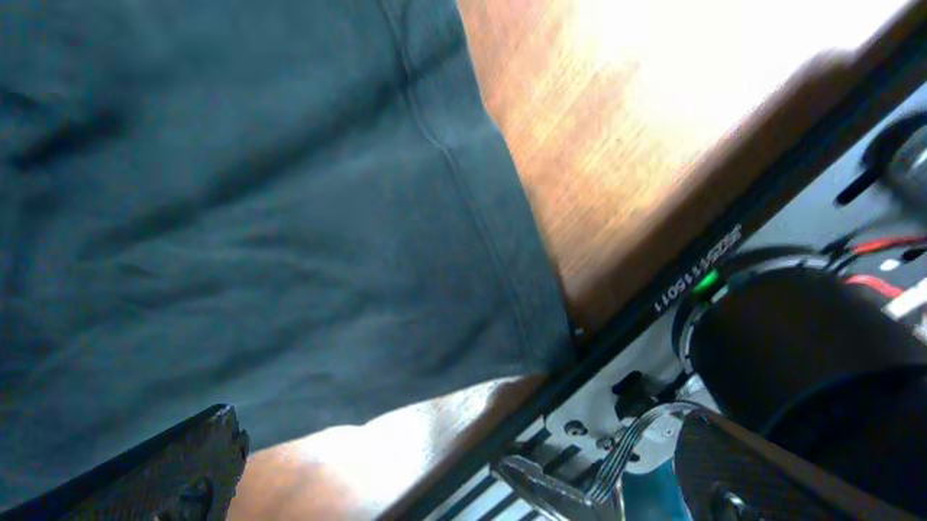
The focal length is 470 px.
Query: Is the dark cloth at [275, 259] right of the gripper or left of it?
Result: left
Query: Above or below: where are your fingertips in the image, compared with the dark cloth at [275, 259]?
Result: below
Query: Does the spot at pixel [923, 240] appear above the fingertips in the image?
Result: yes
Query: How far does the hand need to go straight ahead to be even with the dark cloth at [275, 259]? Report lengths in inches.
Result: 4.6
